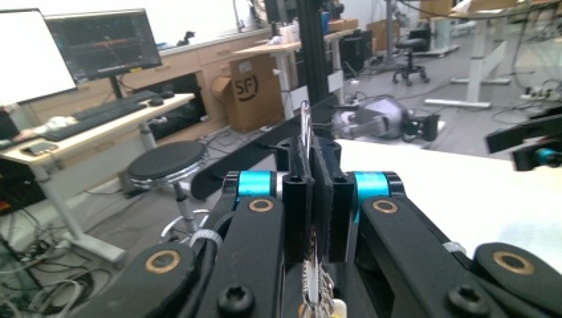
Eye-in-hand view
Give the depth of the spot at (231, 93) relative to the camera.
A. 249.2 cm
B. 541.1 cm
A
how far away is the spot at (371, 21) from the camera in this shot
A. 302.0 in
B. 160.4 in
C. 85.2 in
B
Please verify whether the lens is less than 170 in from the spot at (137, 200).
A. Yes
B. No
A
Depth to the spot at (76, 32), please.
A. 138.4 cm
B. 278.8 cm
A
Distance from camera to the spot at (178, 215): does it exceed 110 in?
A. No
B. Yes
A
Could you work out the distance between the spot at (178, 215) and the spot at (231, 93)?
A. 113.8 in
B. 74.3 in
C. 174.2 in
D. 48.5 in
D
